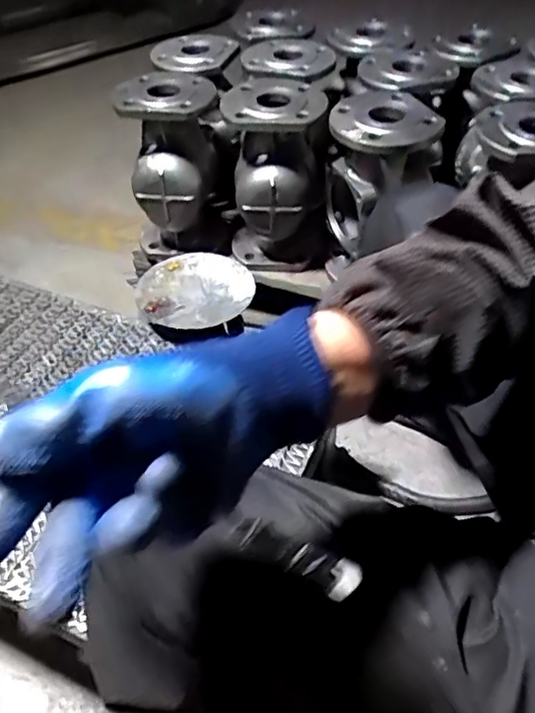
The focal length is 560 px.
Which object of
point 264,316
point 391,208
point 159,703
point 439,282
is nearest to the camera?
point 439,282

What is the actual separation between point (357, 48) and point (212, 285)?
1.602 ft

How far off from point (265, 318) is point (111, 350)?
0.31 m

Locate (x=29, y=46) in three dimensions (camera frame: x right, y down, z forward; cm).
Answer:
(-88.4, -115.0, 207.7)

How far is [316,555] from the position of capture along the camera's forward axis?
271 millimetres

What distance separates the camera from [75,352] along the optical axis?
2.628 feet

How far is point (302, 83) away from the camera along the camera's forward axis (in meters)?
0.86

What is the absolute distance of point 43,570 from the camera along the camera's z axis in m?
0.21

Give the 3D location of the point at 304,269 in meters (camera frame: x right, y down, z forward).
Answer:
(0.066, -0.154, 0.985)

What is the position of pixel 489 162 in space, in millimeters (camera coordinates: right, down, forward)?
(315, -275, 793)

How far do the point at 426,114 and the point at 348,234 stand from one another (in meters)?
0.23

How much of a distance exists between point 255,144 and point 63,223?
2.156 ft

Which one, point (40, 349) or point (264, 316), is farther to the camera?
point (264, 316)

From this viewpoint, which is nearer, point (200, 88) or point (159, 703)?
point (159, 703)

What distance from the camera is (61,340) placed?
2.682ft

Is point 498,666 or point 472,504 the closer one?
point 498,666

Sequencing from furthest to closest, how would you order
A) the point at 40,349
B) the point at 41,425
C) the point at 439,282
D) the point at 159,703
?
the point at 40,349 > the point at 159,703 > the point at 439,282 > the point at 41,425

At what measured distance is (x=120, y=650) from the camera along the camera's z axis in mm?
357

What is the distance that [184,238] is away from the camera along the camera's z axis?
1.02 m

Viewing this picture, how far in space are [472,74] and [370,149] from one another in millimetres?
252

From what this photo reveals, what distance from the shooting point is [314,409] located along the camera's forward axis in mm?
279

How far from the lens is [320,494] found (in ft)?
1.28

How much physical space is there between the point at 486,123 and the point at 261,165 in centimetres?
32.6
